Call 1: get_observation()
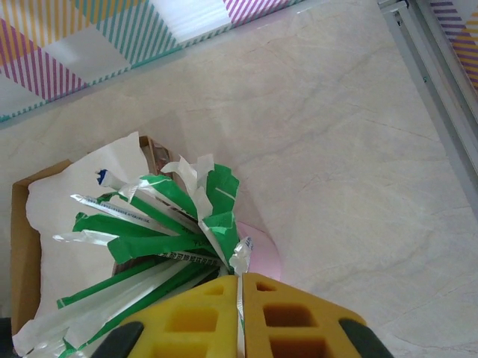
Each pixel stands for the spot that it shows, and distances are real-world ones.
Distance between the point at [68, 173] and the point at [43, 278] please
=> 14.0 centimetres
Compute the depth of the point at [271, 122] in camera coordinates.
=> 37.8 centimetres
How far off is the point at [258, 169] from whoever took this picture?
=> 36.7 centimetres
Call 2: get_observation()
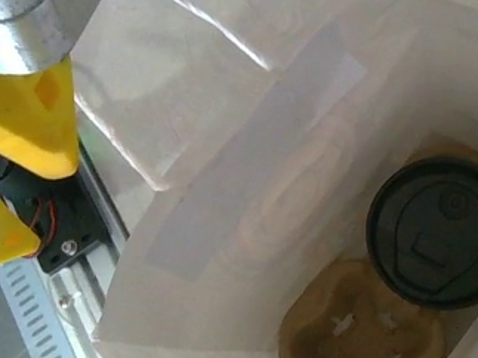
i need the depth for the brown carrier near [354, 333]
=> 44.3 centimetres
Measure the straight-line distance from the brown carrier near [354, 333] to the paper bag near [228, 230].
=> 20.9 centimetres
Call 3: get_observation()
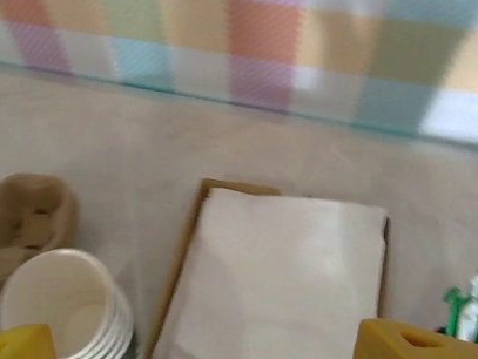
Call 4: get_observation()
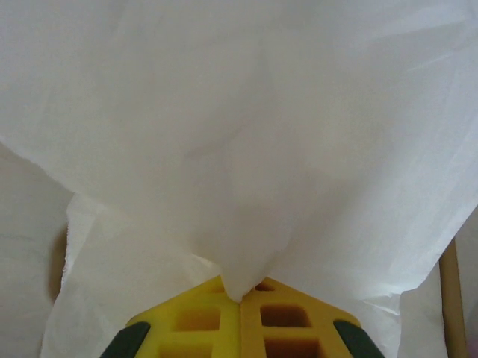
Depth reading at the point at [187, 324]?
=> 7.1 centimetres
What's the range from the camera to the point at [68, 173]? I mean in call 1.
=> 38.3 centimetres
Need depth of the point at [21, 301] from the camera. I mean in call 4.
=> 44.5 centimetres
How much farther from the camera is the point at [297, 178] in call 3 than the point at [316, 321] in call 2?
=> 18.3 centimetres
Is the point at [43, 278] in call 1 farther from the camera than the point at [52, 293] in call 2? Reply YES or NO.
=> NO
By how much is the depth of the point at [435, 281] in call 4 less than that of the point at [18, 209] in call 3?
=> 26.8 centimetres
